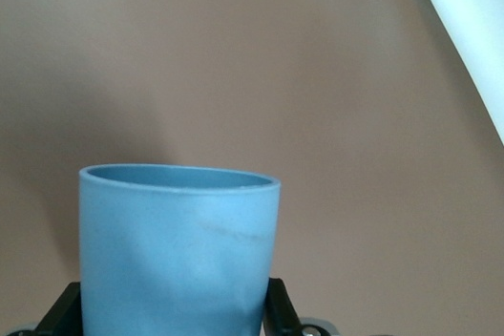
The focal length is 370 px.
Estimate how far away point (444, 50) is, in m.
0.330
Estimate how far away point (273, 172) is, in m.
0.286
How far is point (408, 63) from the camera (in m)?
0.322
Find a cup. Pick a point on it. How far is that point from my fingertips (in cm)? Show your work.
Where the fingertips would meet: pixel (176, 300), depth ~ 16.4 cm
Cup: pixel (178, 238), depth ~ 11.3 cm
Forward = object depth - fingertip depth = 11.3 - 16.4 = -5.1 cm
Right of the fingertips ~ 0.4 cm
Down from the fingertips ~ -3.8 cm
Straight-line distance = sqrt(forward**2 + right**2 + down**2) = sqrt((-5.1)**2 + 0.4**2 + (-3.8)**2) = 6.4 cm
